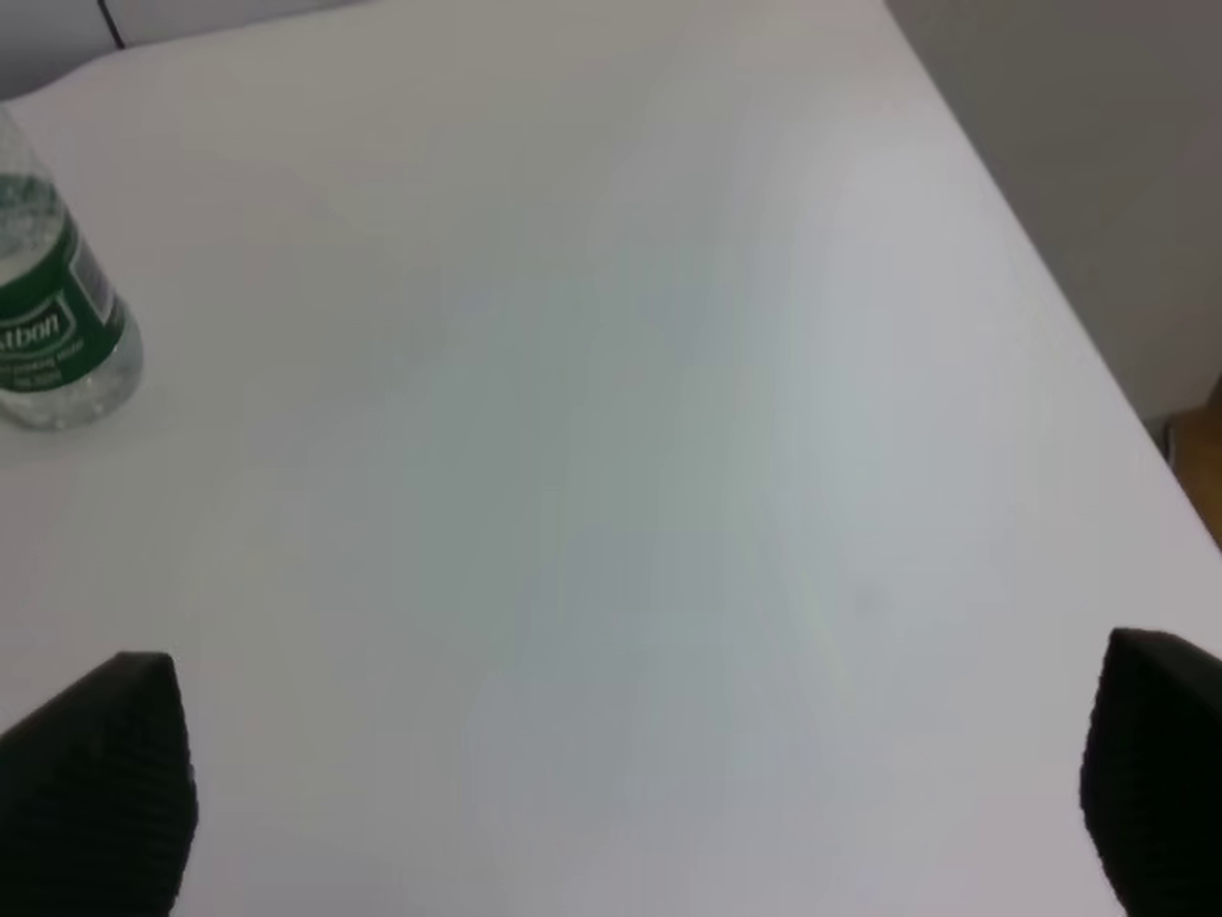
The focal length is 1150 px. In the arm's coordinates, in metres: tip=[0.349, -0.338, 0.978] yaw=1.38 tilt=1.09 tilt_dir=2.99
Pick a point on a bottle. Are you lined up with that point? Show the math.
Bottle: pixel (46, 325)
Going straight down, the gripper lands: below the picture
Error right in the picture ≈ -0.221 m
Error up in the picture ≈ 0.261 m
Picture right, in the arm's axes = (cos(yaw), sin(yaw)) = (cos(1.38), sin(1.38)) = (0.190, 0.982)
Picture up, in the arm's axes = (-sin(yaw), cos(yaw)) = (-0.982, 0.190)
Move = error right · picture right + error up · picture up = -0.221 · (0.190, 0.982) + 0.261 · (-0.982, 0.190) = (-0.298, -0.167) m
Goal = tip + move = (0.349, -0.338) + (-0.298, -0.167) = (0.051, -0.505) m
Distance to move = √((-0.298)² + (-0.167)²) = 0.342 m
Lined up (within 0.02 m)? 0.342 ≥ 0.02, so no
